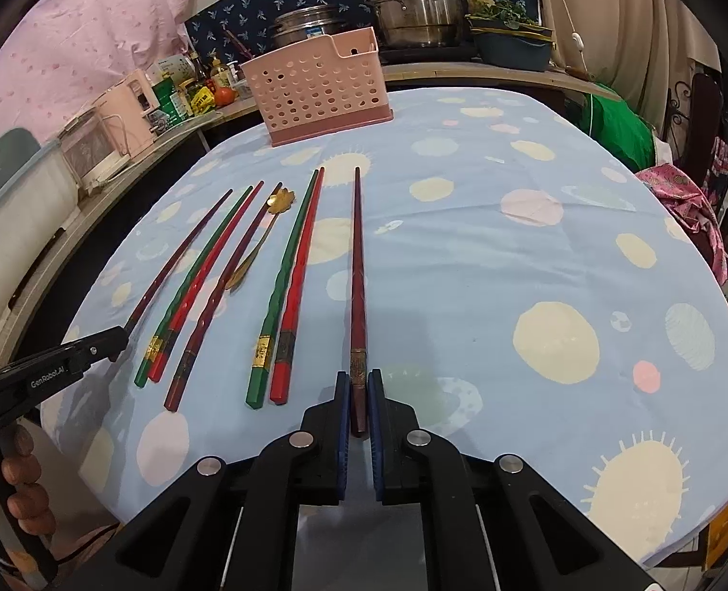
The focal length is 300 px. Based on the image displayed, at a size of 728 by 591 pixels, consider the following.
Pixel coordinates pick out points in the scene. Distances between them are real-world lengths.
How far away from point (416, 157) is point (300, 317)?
19.5 cm

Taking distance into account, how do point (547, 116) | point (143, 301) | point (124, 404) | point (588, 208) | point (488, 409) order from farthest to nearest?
point (547, 116), point (143, 301), point (588, 208), point (124, 404), point (488, 409)

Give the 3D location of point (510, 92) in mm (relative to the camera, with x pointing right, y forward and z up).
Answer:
(293, 440, 411)

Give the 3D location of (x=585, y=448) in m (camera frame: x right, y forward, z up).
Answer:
(0.093, 0.086, -0.062)

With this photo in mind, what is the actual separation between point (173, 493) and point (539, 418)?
0.130 m

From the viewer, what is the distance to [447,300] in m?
0.151

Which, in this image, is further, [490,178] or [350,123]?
[350,123]

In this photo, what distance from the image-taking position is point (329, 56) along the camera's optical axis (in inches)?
11.41

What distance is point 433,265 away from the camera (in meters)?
0.169

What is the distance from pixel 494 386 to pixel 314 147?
0.341 meters

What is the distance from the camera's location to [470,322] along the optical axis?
0.139 m

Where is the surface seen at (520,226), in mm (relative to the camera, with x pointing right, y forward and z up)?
(103, 174, 47)

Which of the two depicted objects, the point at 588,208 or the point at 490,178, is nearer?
the point at 588,208

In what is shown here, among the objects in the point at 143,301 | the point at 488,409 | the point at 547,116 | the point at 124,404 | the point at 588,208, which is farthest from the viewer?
the point at 547,116

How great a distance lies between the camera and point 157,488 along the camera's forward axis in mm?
108

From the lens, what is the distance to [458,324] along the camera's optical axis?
0.461 feet

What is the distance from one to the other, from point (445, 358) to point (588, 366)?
7.2cm

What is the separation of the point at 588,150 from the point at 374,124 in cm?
27.6

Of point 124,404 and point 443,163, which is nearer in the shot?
point 124,404

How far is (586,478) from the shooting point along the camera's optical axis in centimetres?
7.8

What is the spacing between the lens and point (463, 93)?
1.420 ft

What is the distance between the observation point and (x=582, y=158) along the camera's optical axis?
0.227 m

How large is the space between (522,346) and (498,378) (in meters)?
0.021
